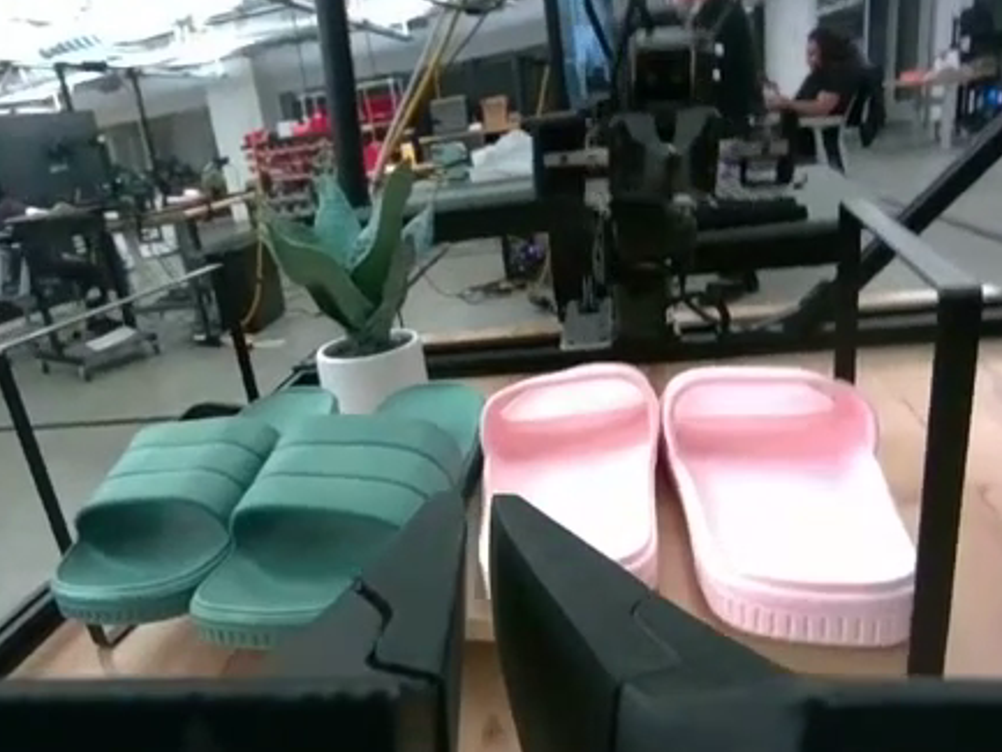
Operator: Can you tell whether the slide @ (804, 549) is broader than 5 cm?
Robot: Yes.
Operator: What distance separates the slide @ (804, 549) from the camera?
Robot: Maybe 31.3 cm.
